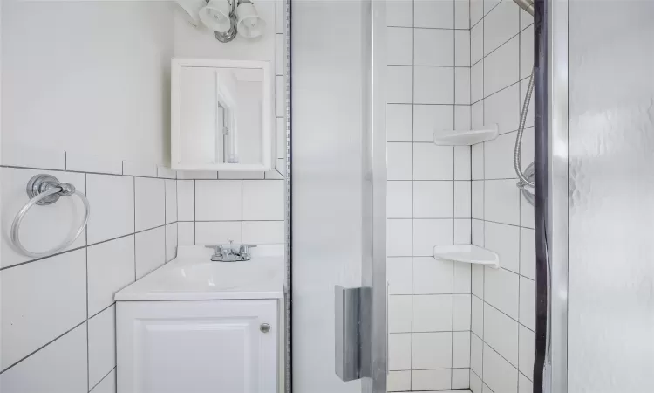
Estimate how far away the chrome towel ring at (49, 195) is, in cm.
62.3
